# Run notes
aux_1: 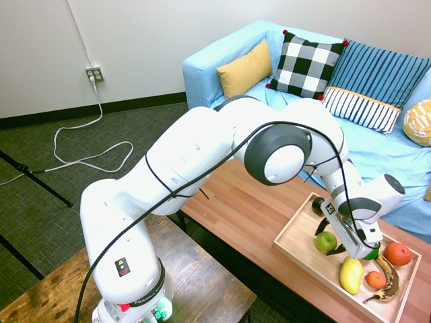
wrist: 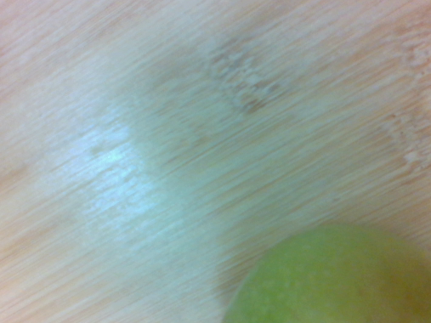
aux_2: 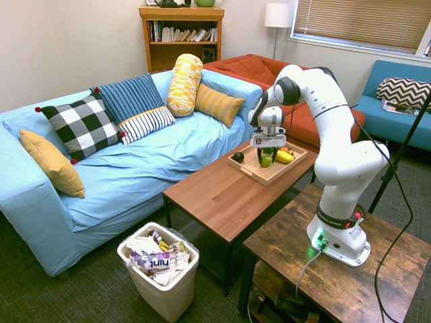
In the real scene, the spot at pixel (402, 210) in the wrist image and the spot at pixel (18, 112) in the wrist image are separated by 96 mm, point to point.
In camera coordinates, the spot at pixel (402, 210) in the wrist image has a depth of 127 mm.
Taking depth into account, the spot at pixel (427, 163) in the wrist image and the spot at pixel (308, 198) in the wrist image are 29 mm apart.
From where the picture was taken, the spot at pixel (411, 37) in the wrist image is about 116 mm away.
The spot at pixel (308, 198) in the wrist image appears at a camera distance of 127 mm.
